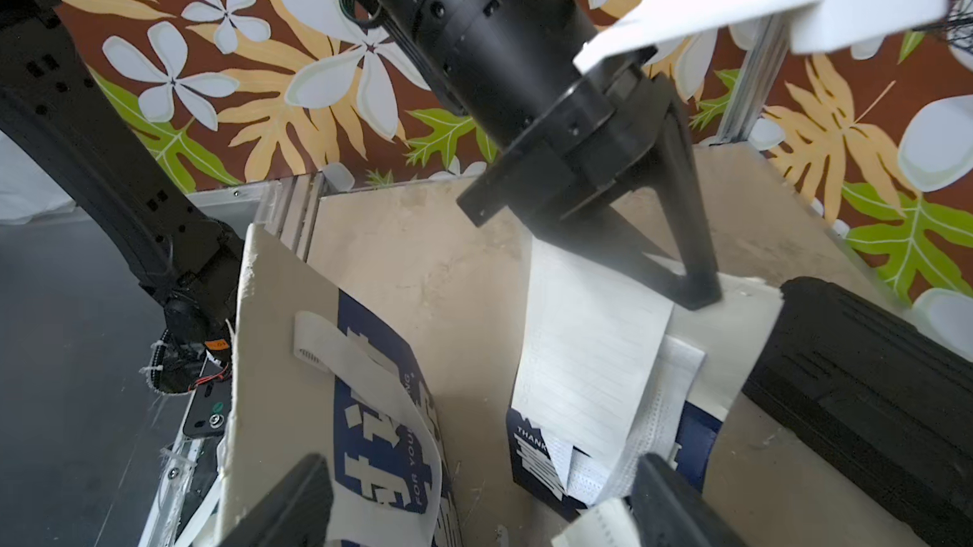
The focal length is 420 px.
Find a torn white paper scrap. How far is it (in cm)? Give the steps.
Pixel: (597, 318)
Edges: (524, 336), (647, 379)
Span in the image = sqrt((647 - 524)^2 + (379 - 336)^2) = 130 px
True span ≈ 6.9 cm
Depth = focal length * true span / span in the image = 420 * 6.9 / 130 = 22.3 cm
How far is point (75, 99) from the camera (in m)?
0.291
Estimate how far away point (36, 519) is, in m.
0.384
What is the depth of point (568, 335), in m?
0.229
